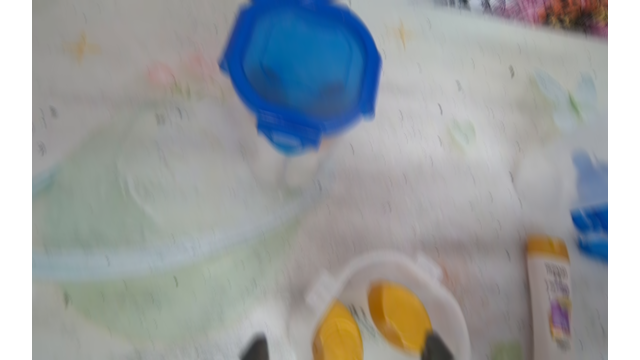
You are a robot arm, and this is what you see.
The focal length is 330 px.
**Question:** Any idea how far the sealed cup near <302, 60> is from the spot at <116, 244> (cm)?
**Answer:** Roughly 20.5 cm

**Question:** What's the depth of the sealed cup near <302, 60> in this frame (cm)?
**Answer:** Roughly 18.0 cm

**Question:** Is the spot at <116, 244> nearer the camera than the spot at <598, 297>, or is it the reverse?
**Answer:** The spot at <116, 244>

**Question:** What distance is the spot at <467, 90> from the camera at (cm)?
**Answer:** Roughly 38.1 cm

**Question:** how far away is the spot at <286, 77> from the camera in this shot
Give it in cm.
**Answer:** Roughly 17.5 cm

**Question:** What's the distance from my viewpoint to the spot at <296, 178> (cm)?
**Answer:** Roughly 30.3 cm

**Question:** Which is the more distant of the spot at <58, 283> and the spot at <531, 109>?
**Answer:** The spot at <531, 109>

